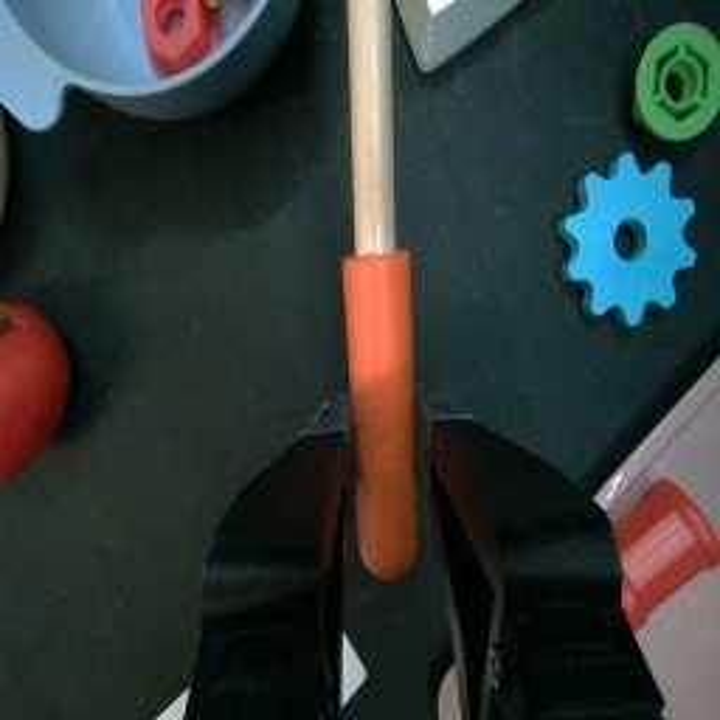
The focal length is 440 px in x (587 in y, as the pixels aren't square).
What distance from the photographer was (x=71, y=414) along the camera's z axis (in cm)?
17.9

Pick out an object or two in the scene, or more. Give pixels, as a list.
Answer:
- screwdriver (375,313)
